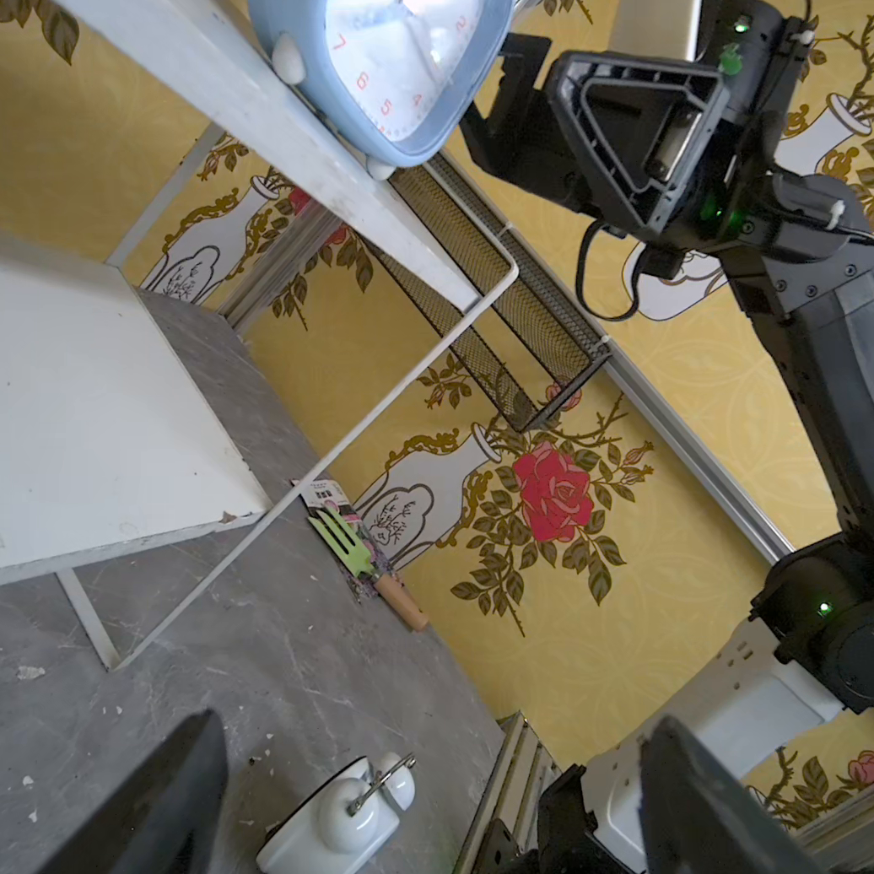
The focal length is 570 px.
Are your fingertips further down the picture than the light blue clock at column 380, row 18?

yes

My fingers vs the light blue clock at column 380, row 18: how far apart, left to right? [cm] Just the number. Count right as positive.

-1.4

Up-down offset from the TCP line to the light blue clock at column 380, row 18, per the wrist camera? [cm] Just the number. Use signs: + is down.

-11.7

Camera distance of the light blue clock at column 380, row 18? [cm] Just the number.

19.3

